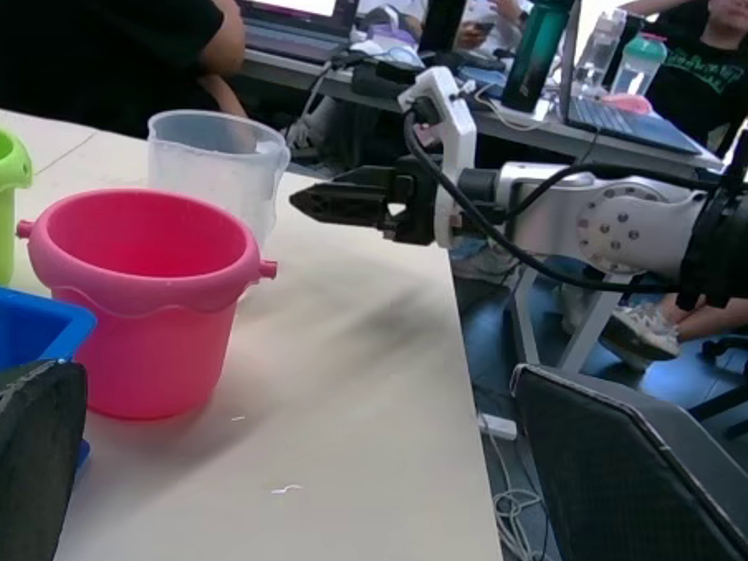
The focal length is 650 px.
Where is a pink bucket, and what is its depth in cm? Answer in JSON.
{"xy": [161, 263], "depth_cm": 35.7}
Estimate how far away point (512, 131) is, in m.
1.12
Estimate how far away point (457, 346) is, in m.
0.42
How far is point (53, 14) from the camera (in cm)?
88.2
